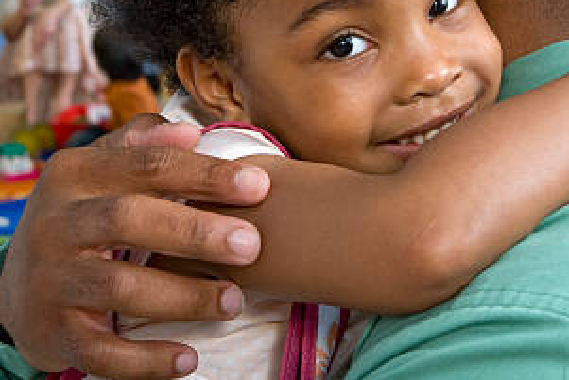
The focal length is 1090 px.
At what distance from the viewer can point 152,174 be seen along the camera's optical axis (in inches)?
29.3

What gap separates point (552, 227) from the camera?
621 millimetres

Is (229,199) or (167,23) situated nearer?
(229,199)

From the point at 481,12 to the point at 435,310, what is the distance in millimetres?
359

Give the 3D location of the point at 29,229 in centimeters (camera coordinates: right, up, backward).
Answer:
(-20, -3, -84)

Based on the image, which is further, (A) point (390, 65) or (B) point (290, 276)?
(A) point (390, 65)

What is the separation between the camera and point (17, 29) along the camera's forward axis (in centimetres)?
526

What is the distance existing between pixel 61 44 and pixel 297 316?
4.55 meters

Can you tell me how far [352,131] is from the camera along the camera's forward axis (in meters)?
0.87

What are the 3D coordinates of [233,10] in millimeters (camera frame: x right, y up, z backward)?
(-44, 154, -924)

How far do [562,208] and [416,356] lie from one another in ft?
0.41

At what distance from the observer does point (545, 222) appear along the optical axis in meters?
0.63

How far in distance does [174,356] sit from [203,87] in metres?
0.32

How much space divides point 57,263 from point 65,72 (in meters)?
4.46

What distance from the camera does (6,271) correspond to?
911 mm

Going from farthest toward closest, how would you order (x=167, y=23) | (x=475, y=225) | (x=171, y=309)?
(x=167, y=23)
(x=171, y=309)
(x=475, y=225)

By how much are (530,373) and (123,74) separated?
13.7 ft

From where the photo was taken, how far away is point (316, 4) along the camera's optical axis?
33.7 inches

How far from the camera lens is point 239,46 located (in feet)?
3.06

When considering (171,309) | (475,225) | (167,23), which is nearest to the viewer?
(475,225)

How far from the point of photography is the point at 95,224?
0.76 meters

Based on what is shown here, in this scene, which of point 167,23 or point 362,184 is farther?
point 167,23

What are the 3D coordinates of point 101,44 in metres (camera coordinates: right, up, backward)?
(-0.80, 0.63, -4.68)
